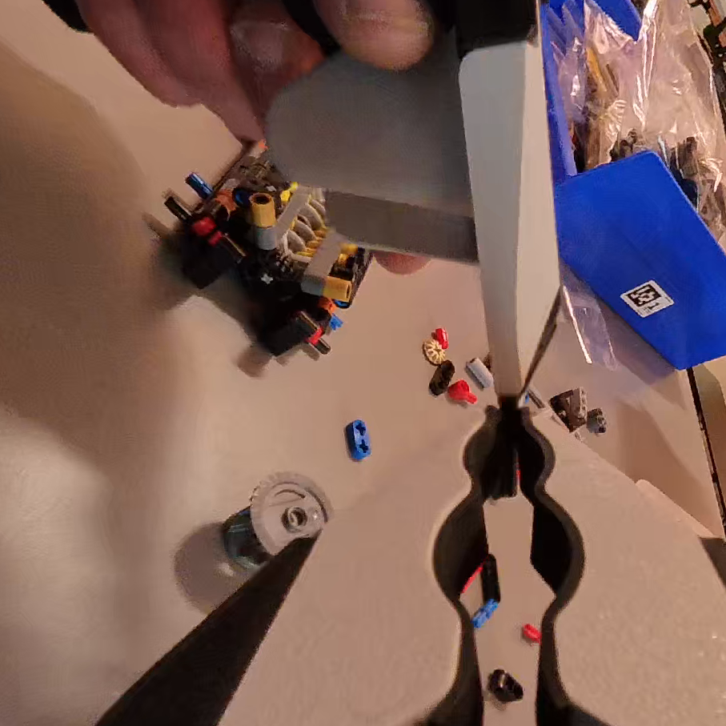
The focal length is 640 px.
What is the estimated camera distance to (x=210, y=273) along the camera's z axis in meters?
0.23

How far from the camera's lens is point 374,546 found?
91mm

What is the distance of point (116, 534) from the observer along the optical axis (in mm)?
185

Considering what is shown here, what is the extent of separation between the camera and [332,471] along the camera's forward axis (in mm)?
244

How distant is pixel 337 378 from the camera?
0.883ft

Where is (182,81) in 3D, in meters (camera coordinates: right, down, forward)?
(-0.040, -0.065, 0.186)

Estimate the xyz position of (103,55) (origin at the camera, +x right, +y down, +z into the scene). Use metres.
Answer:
(-0.081, -0.098, 0.267)

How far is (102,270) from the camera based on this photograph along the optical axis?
0.22 meters

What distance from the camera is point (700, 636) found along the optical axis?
67 millimetres

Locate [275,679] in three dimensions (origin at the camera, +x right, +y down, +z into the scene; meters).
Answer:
(-0.010, 0.036, 0.072)

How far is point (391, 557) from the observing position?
8.8 cm

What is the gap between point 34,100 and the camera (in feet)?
0.78
